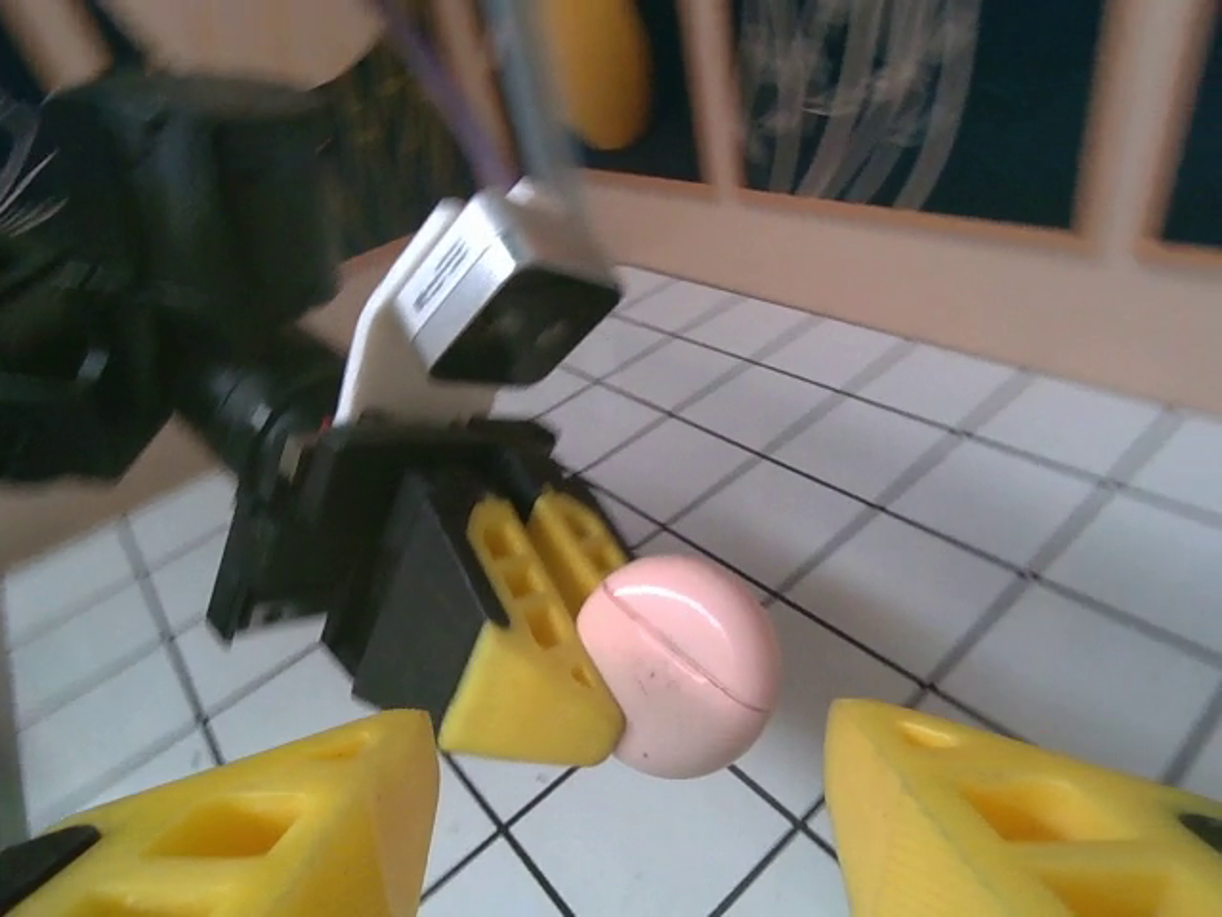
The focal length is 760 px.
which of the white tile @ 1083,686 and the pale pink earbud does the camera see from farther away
white tile
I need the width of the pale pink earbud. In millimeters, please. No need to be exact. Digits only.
38
